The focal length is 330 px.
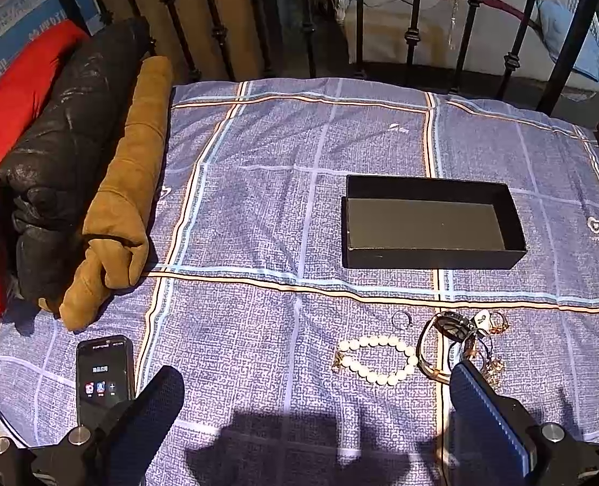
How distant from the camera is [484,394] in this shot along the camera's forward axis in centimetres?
7.9

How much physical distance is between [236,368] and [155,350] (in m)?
0.09

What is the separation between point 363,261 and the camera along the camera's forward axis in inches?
12.97

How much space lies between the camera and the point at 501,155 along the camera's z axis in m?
0.41

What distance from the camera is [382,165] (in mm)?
413

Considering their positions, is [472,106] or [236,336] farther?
[472,106]

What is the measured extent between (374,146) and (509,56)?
45.3cm

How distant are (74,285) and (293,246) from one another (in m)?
0.26

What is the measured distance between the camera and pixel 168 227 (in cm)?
38.7

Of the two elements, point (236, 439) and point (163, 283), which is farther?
point (163, 283)

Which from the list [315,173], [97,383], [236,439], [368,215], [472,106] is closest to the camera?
[236,439]

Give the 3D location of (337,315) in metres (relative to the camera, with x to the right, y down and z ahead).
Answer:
(0.037, 0.070, 0.313)

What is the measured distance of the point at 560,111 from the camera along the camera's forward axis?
1.11 m

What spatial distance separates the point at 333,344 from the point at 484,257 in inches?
7.13

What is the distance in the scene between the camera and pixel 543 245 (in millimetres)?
329

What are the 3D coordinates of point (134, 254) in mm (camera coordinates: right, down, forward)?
(-178, 9, 326)

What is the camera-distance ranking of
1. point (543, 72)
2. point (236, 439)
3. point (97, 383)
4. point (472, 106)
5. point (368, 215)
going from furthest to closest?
point (543, 72) > point (472, 106) > point (368, 215) > point (97, 383) > point (236, 439)

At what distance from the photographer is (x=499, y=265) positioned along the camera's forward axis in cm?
31.9

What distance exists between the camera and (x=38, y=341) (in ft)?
1.05

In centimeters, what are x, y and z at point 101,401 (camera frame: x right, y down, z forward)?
(-21.0, 15.8, 27.0)

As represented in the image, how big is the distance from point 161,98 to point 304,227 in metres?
0.32

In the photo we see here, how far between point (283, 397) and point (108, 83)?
420 millimetres

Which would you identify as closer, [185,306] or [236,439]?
[236,439]
